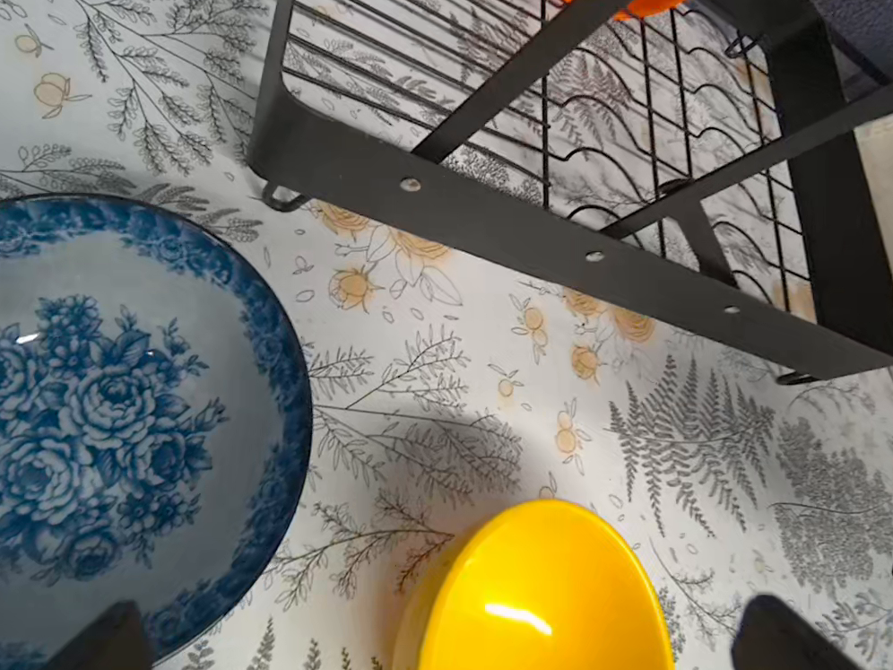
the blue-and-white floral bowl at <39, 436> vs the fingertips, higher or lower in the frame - higher
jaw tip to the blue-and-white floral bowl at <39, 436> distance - 154 mm
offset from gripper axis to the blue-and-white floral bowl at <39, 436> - 123 mm left; 36 mm down
